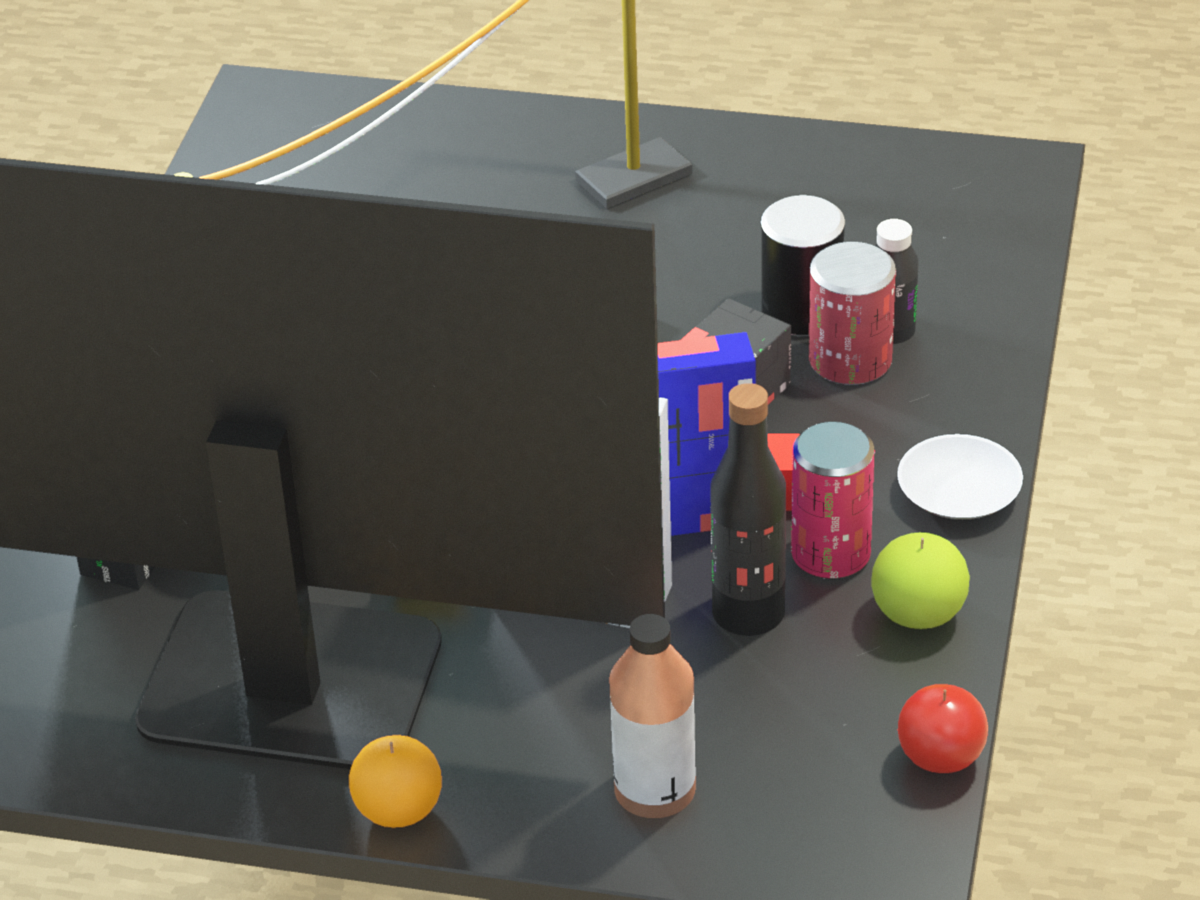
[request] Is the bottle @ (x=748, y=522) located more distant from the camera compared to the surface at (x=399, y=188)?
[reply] No.
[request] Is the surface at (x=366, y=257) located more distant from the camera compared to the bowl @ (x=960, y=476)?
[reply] No.
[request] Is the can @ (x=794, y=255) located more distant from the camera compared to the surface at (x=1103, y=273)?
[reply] No.
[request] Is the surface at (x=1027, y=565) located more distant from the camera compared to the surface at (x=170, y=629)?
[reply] Yes.
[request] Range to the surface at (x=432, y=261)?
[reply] About 7.0 ft.
